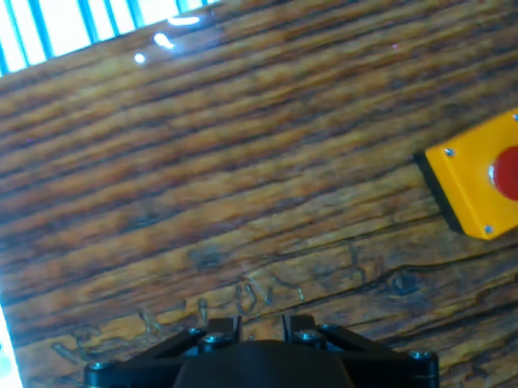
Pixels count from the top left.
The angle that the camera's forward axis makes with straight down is 2°.
